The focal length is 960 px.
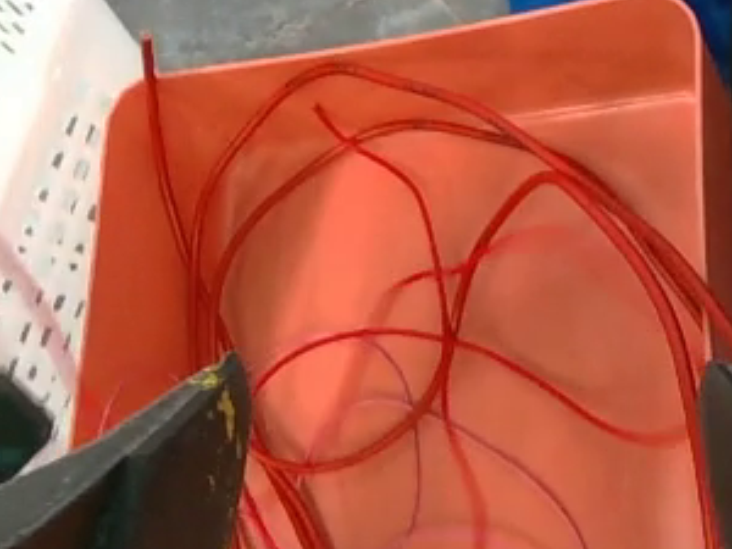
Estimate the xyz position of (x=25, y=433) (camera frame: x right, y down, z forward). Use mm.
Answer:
(-48, 23, 143)

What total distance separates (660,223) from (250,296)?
0.14 metres

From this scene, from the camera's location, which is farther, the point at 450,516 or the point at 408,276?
the point at 408,276

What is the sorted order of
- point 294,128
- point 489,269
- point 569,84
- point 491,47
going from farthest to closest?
point 294,128 → point 489,269 → point 569,84 → point 491,47

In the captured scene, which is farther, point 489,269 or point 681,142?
point 489,269

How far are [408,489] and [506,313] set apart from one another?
6.1 centimetres

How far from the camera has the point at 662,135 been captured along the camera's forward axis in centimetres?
27.2

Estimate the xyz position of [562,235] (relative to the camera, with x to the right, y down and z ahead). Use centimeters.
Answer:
(6.0, -1.2, 28.4)

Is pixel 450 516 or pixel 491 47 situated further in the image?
pixel 450 516

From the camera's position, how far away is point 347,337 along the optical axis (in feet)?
1.02

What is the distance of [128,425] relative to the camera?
123 mm

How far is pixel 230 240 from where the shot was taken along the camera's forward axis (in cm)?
33.7

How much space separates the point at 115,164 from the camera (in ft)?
0.98

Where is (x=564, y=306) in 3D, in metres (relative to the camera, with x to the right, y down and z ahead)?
(0.059, 0.009, 0.279)

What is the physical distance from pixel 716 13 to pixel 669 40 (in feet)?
0.10

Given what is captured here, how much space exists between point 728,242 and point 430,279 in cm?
10.2

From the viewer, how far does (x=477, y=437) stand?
0.28 m

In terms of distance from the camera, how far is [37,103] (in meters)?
0.26

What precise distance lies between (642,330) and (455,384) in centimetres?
6.0

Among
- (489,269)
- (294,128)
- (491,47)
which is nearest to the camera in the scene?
(491,47)

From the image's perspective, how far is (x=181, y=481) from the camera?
12.2cm

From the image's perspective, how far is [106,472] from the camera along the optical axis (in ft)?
0.34

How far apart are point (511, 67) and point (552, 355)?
3.32 inches
